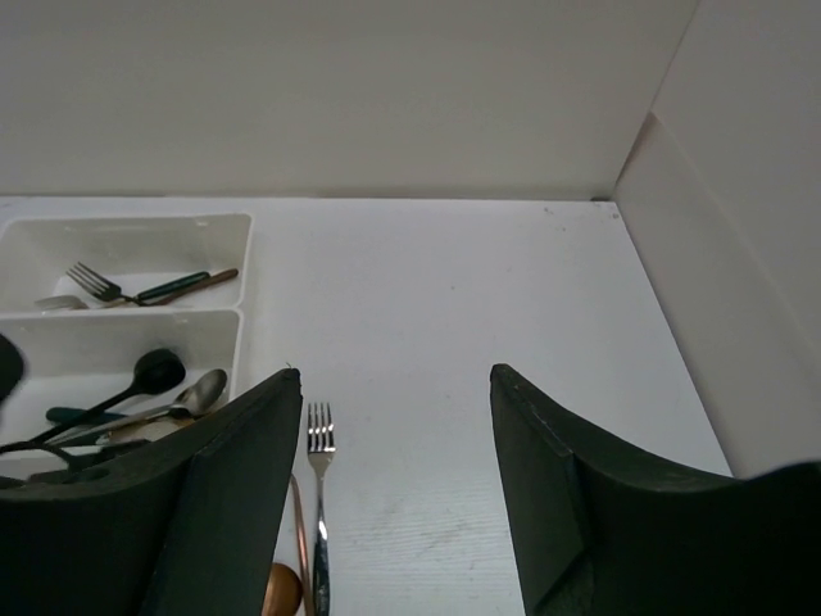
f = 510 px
If you listed the objects in the order a Hebrew reader scans a line, which comes last, the black spoon at (158,371) or the all-silver fork at (321,424)?
the black spoon
If this photo were flipped left-to-right, on which side would the black spoon at (158,371) appear, right or left?
right
In the camera's view, which direction should the gripper travel to reach the all-silver fork at (321,424), left or right?
left
